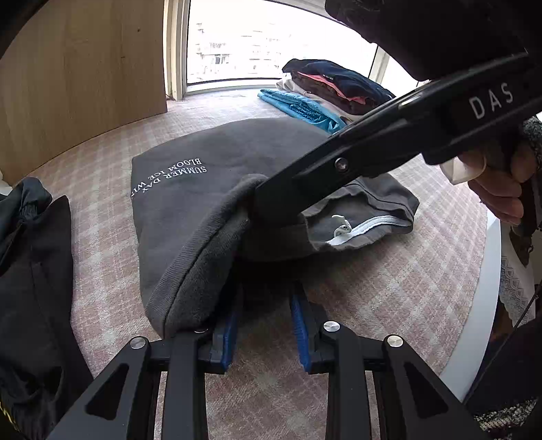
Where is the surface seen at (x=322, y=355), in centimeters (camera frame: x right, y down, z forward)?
(1.9, 5.0, 6.5)

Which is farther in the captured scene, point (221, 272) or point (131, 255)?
point (131, 255)

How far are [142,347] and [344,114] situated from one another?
1.451ft

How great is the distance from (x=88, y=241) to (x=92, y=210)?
47mm

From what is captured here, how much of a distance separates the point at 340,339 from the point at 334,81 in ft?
1.39

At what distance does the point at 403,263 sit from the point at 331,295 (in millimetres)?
101

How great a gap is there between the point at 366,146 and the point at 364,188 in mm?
168

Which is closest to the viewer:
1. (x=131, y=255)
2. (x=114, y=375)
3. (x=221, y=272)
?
(x=114, y=375)

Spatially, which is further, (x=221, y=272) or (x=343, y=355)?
(x=221, y=272)

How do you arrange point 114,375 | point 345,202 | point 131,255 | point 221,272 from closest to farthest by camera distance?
point 114,375 → point 221,272 → point 131,255 → point 345,202

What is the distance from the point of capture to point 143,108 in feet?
1.14

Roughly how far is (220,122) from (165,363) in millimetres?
383

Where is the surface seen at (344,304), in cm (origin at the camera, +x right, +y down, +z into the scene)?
(6.1, 6.9, 15.8)

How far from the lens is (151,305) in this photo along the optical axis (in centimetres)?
7.7

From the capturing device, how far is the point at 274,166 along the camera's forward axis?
216 mm

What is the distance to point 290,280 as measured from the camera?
168 mm

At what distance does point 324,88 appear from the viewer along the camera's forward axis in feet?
1.24

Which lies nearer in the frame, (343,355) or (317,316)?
(343,355)

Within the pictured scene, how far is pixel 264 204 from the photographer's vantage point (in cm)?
8.8

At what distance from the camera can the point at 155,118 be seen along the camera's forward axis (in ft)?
1.17

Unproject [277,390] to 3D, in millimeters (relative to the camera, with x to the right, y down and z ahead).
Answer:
(5, 114, 108)

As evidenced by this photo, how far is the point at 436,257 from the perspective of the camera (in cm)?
20.8

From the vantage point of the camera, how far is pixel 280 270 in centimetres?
17.3
